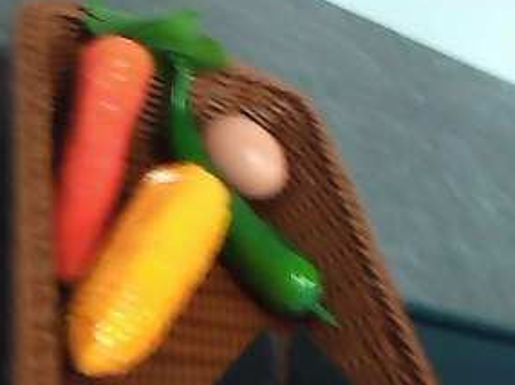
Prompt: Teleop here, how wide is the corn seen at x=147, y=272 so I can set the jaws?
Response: About 4.7 centimeters.

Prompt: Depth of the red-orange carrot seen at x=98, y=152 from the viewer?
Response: About 39.6 centimeters.

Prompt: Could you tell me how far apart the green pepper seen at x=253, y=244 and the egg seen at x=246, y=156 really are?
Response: About 6.4 centimeters.

